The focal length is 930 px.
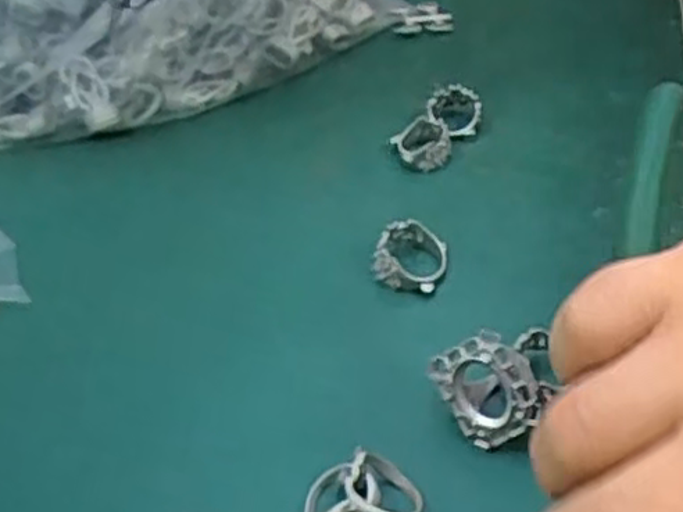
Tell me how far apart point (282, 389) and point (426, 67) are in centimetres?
18.9

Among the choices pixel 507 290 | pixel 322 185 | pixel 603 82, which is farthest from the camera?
pixel 603 82

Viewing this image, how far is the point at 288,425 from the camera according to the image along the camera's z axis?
0.947ft

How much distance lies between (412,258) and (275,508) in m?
0.110

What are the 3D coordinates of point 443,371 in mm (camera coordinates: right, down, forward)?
(31, 35, 278)

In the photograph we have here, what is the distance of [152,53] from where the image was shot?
0.413 metres

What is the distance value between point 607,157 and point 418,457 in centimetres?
16.3

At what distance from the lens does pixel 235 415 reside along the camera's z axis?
29.2 cm

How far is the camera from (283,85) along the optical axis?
417 millimetres

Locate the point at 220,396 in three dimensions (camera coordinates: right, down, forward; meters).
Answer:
(-0.039, 0.045, 0.298)

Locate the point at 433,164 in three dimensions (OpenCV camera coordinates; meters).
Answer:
(0.037, -0.037, 0.368)

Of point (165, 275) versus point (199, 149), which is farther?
point (199, 149)

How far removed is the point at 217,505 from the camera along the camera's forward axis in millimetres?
267

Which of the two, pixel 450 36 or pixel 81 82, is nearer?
pixel 81 82

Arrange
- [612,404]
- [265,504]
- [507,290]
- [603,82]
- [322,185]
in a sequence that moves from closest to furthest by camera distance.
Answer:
[612,404], [265,504], [507,290], [322,185], [603,82]

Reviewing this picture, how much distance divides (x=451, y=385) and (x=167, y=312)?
0.107 metres

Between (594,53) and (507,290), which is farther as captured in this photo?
(594,53)

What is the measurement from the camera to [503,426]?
10.59 inches

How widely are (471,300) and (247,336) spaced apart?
7.8cm

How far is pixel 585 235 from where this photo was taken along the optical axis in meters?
0.343

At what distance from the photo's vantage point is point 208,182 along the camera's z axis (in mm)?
372

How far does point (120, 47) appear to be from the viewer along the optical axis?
1.344 feet

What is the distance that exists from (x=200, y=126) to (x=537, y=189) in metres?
0.146
